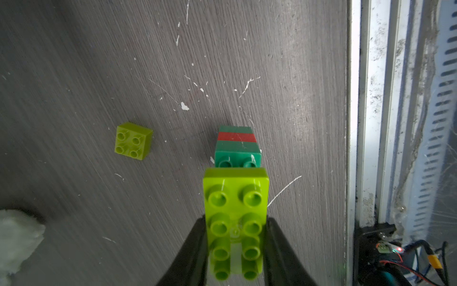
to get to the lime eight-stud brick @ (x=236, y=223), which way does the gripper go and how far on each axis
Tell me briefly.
It needs 2 millimetres right, 20 millimetres up and 12 millimetres back.

